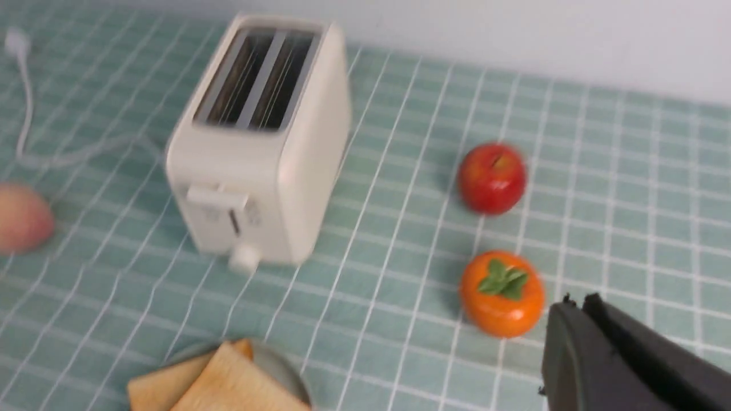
Give me the range from the camera to the spot at pixel 409,209. Answer: 62.0 centimetres
Looking at this photo, what's the depth of the bread machine at 262,148? Answer: 45.9 centimetres
Camera-to-spot at pixel 400,220 range? Answer: 61.3 centimetres
